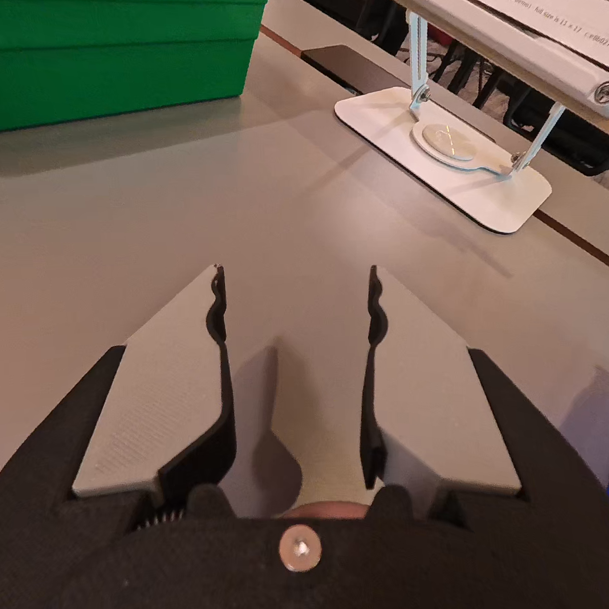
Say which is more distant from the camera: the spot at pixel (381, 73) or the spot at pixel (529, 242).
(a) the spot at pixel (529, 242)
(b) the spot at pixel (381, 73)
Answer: b
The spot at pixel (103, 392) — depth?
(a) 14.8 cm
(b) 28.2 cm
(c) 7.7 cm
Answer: c
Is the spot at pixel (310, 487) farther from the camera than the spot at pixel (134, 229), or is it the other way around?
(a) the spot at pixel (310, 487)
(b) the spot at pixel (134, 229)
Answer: b
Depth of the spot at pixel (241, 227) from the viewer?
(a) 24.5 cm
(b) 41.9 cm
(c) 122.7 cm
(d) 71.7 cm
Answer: a
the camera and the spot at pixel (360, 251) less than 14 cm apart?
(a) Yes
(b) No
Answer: b
